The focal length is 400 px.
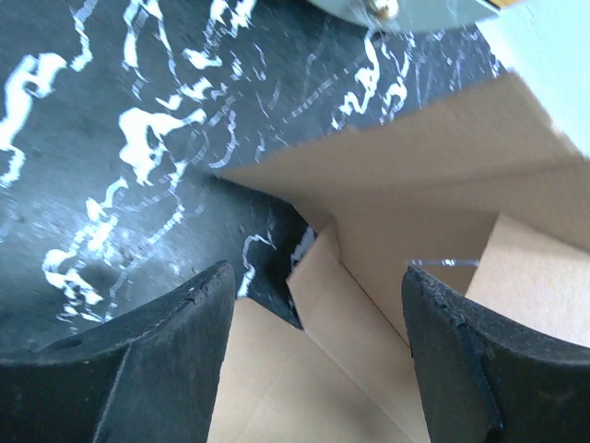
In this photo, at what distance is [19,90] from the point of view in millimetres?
187

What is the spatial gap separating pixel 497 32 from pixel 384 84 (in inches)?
10.30

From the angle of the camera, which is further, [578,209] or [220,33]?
[220,33]

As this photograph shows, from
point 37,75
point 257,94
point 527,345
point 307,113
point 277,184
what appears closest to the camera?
point 527,345

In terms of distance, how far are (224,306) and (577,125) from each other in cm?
69.0

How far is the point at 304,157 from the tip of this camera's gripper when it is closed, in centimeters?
6.6

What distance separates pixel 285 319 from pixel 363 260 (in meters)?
0.069

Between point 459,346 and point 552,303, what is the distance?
103 millimetres

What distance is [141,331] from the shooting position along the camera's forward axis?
0.279ft

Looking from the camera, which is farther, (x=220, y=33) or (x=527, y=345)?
(x=220, y=33)

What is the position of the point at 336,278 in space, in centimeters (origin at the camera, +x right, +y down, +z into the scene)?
(3.1, 4.2, 29.8)

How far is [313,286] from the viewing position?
0.283m

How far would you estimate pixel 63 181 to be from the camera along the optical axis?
19.4cm

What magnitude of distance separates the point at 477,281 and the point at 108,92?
0.200 meters

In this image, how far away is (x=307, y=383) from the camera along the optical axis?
0.896 ft

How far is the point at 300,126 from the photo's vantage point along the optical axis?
28.8 cm

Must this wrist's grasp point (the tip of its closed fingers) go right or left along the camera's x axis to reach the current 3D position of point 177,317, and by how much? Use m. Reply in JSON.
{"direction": "left", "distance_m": 0.036}

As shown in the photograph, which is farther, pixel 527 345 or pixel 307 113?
pixel 307 113

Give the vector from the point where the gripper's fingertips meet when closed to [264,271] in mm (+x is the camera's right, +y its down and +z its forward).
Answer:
(-28, 13, 110)

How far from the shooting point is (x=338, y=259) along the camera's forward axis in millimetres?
300

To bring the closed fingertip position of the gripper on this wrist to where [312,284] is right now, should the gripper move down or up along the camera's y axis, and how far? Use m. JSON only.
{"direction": "down", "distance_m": 0.026}

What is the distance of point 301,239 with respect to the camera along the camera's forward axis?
28.1cm

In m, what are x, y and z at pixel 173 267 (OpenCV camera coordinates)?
(-0.066, 0.025, 0.224)

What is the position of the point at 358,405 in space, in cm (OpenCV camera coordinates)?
(4.9, 14.1, 30.1)

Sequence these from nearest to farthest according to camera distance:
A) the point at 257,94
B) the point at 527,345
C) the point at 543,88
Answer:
1. the point at 527,345
2. the point at 257,94
3. the point at 543,88

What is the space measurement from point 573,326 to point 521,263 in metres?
0.032

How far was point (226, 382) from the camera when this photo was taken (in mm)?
236
